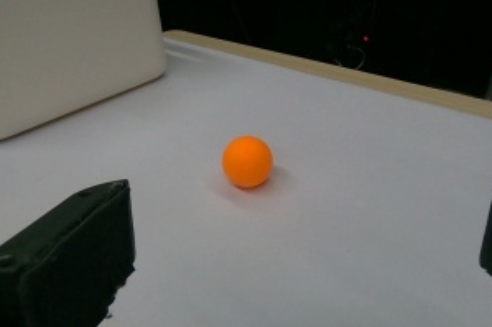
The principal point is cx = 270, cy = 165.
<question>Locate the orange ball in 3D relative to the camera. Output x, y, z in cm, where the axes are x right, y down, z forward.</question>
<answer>(-1.6, -0.5, 26.6)</answer>
